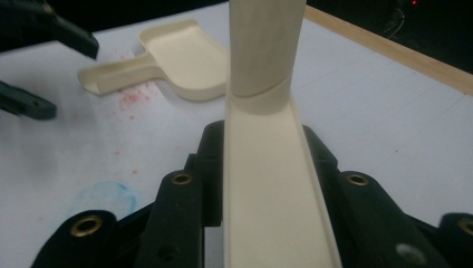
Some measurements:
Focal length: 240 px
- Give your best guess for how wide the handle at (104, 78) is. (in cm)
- 2.8 cm.
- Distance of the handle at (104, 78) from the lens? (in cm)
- 25.9 cm.
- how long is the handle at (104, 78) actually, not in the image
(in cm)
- 8.5 cm.
